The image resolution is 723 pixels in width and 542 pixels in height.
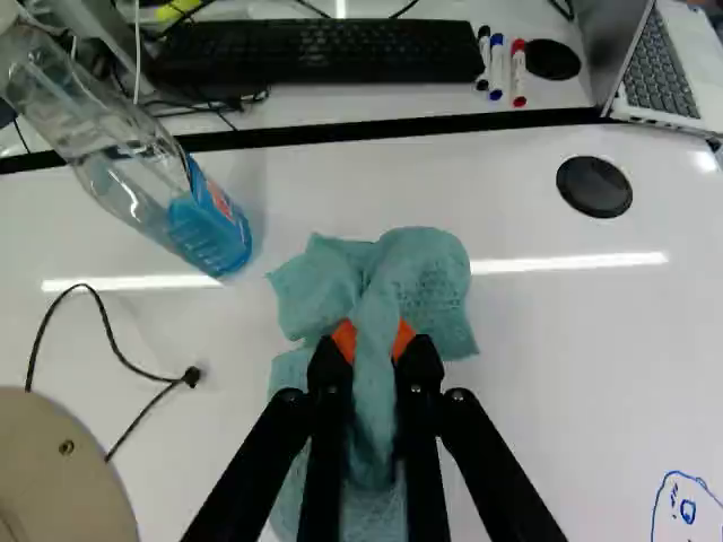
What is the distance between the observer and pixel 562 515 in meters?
0.225

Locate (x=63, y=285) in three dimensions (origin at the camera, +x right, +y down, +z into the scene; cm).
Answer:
(-34.6, 0.3, 29.5)

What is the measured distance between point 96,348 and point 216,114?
316 millimetres

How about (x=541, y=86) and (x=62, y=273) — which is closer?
(x=62, y=273)

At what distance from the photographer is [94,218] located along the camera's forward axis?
32.0 cm

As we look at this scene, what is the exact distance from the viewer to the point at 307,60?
13.72 inches

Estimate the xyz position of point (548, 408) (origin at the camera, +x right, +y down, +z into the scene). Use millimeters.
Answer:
(165, 118, 251)

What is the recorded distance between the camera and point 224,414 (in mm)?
254

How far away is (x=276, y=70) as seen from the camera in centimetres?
34.9

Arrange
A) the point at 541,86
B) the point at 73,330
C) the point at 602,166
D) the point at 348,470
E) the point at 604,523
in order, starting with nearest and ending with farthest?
the point at 348,470
the point at 604,523
the point at 73,330
the point at 602,166
the point at 541,86

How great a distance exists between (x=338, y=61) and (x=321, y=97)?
0.047 meters

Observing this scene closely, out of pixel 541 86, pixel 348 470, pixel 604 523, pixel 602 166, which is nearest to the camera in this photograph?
pixel 348 470

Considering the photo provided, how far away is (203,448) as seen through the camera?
0.245 m

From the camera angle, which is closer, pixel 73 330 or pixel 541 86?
pixel 73 330

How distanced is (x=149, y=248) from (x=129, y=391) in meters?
0.153

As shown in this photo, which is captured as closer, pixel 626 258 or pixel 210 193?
pixel 210 193

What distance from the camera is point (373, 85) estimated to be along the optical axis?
37.6cm

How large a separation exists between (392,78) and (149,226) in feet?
1.125

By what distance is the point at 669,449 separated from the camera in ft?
0.778

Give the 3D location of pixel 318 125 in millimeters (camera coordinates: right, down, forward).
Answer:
(-71, -207, 357)

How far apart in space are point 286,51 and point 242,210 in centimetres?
22.7

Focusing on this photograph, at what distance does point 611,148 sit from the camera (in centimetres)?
34.2

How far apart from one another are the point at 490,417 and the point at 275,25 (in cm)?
56.8
